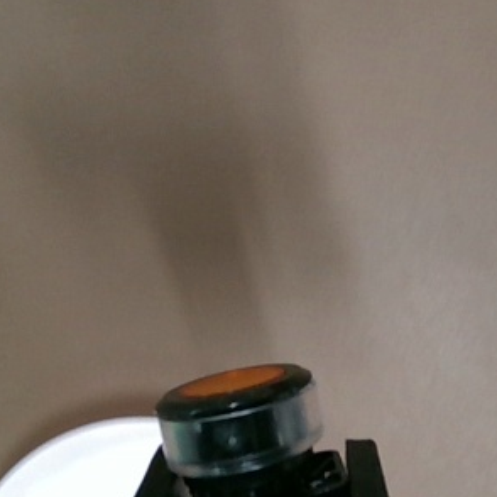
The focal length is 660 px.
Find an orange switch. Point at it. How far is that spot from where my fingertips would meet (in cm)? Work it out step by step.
Where the fingertips would meet: at (266, 475), depth ~ 16.4 cm
Orange switch: at (239, 426), depth ~ 12.6 cm
Forward = object depth - fingertip depth = 12.6 - 16.4 = -3.8 cm
Right of the fingertips ~ -0.3 cm
Down from the fingertips ~ -2.3 cm
Straight-line distance = sqrt(forward**2 + right**2 + down**2) = sqrt((-3.8)**2 + (-0.3)**2 + (-2.3)**2) = 4.5 cm
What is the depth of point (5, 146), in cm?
31.2
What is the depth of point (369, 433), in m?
0.31
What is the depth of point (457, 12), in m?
0.30
